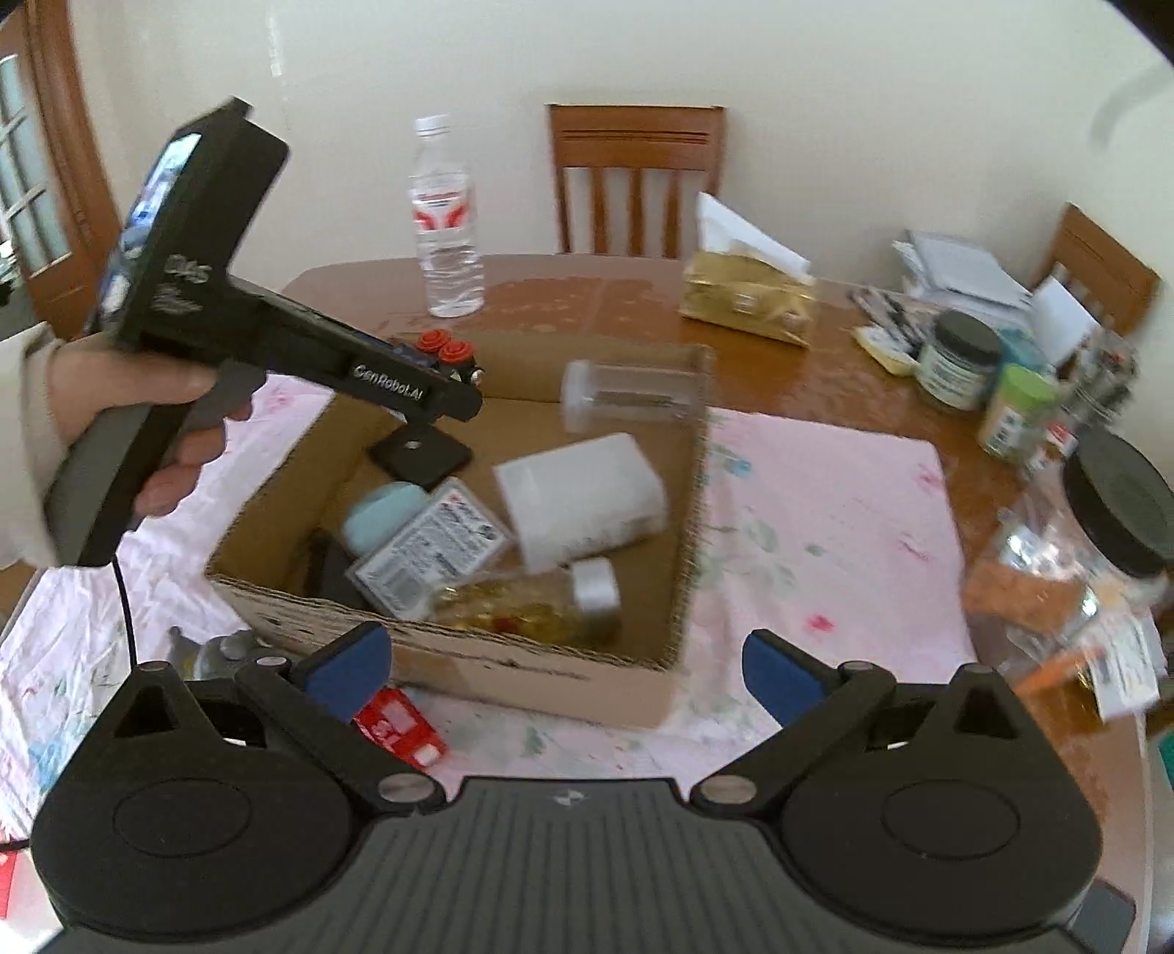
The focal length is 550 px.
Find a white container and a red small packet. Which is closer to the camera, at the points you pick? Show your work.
White container: at (580, 500), depth ≈ 28.8 cm
Red small packet: at (397, 727), depth ≈ 24.1 cm
Comparison: 24.1 < 28.8
Answer: red small packet
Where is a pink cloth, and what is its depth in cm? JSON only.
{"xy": [830, 529], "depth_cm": 33.7}
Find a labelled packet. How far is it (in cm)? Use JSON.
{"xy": [434, 544], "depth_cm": 30.3}
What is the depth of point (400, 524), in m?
0.313
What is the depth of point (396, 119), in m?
1.052
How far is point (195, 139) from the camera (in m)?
0.097
